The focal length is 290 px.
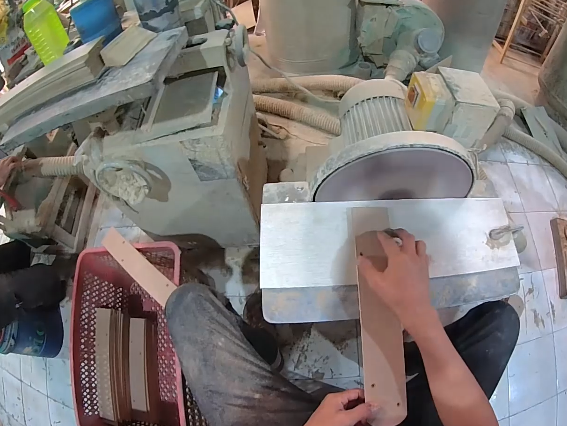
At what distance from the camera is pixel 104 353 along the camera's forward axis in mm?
736

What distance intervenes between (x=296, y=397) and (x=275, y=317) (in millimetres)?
158

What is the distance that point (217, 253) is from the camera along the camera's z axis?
1082 millimetres

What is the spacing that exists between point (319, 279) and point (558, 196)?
4.822 feet

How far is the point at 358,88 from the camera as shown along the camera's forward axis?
560 mm

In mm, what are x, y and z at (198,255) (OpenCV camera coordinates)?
(-337, 164, 1094)

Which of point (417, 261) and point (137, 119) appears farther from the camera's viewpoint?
point (137, 119)

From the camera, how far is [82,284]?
0.76 metres

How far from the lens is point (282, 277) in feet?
1.52

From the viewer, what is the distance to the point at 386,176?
17.64 inches

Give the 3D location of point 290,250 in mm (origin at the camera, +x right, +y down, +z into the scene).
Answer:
(12, 63, 480)

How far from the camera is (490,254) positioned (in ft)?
1.44

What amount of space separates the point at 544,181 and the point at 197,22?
169.4 centimetres

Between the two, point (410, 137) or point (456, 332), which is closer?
point (410, 137)

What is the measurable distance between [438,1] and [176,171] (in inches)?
62.52

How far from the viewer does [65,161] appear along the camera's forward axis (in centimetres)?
82.3

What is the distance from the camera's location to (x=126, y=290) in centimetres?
100.8

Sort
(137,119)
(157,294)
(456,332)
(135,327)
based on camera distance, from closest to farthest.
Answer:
(456,332), (137,119), (157,294), (135,327)

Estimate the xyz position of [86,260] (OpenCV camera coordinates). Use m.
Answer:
(-0.672, 0.146, 0.794)

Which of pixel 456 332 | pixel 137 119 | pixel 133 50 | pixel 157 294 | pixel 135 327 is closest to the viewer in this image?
pixel 133 50

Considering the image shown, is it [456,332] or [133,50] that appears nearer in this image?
[133,50]

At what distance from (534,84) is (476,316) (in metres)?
2.57

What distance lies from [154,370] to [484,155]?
175.2 centimetres
